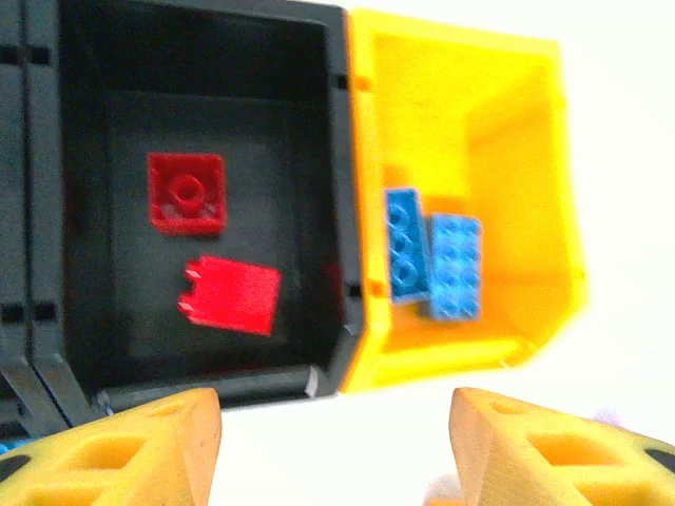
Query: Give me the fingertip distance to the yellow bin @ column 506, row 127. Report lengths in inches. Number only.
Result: 8.4
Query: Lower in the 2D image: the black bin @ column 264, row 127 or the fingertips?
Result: the fingertips
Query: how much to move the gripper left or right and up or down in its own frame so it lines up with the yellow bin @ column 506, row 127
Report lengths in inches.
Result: right 4.1; up 1.3
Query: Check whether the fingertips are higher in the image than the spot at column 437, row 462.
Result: yes
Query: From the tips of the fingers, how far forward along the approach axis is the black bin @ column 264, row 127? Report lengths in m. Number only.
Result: 0.180
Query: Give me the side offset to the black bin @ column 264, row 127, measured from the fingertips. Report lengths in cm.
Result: left 3.9
